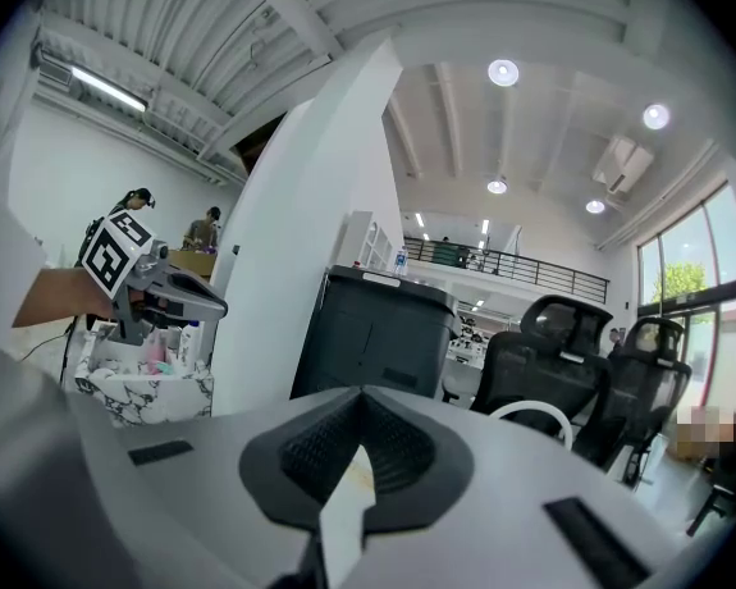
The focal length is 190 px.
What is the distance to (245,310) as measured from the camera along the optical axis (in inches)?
20.96

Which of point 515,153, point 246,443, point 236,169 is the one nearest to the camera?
point 246,443

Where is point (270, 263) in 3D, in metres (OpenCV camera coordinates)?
(-0.281, -0.091, 0.516)

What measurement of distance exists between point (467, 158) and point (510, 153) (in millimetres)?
1247

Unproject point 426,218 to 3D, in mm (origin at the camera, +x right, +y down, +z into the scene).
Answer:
(2128, -2727, 6523)

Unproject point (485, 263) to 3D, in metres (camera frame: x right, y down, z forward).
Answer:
(3.751, -0.986, 5.597)

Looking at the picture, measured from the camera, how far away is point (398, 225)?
144.68 inches

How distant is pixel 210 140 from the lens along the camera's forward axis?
167.8cm

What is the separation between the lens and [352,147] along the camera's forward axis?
65.5 centimetres

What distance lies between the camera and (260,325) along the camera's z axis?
1.735ft

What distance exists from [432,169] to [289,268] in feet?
23.68

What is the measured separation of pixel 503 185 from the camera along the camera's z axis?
13.420 feet

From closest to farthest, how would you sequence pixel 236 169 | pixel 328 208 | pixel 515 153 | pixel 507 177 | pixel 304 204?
pixel 304 204
pixel 328 208
pixel 236 169
pixel 515 153
pixel 507 177

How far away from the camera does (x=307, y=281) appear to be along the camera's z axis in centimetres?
65.7

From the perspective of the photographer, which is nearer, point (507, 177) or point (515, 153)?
point (515, 153)

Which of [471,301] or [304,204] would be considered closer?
[304,204]

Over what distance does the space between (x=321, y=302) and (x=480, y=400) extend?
2.436ft

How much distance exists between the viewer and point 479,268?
5799mm

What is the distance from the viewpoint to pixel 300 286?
0.63 meters

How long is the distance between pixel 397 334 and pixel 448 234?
21.573 feet

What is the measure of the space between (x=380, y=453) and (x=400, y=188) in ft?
24.32

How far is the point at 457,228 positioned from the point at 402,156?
10.079 ft
